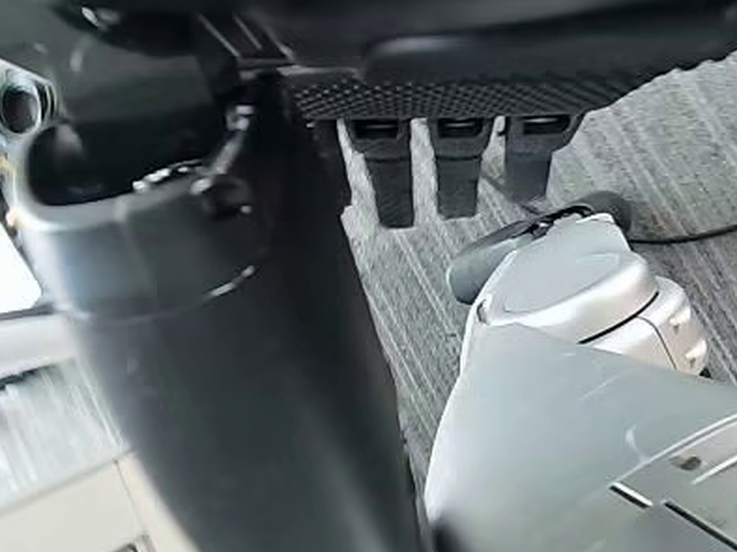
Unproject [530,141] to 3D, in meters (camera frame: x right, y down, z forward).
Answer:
(0.037, -0.031, 0.125)

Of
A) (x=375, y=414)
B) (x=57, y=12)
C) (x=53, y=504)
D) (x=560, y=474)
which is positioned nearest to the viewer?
(x=57, y=12)

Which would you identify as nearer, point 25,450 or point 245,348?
point 245,348

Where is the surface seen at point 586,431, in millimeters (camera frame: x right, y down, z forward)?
(58, 41, 148)

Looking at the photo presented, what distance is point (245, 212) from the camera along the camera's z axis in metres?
0.06

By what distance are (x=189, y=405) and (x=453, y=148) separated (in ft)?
0.30

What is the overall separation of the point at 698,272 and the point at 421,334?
313 mm

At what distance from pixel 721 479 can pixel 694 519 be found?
1.2 centimetres

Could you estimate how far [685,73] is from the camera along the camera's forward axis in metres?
0.58

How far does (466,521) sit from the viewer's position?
130 millimetres

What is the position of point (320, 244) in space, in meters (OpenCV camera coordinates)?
(-0.006, -0.004, 0.067)

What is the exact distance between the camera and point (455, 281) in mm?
640

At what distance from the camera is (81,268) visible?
5.6 centimetres

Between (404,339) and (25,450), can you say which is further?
(25,450)

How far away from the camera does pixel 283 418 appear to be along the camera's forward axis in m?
0.07

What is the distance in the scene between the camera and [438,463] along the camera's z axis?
16.7cm

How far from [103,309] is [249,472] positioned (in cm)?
2.7

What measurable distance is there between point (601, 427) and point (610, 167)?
1.736ft

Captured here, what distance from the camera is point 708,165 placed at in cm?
57.6

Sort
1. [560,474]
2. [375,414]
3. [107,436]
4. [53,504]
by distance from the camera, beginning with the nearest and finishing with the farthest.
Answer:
[375,414], [560,474], [53,504], [107,436]

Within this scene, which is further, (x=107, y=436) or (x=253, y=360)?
(x=107, y=436)

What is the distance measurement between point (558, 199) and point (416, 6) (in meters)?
0.62

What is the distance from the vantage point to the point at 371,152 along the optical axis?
129mm
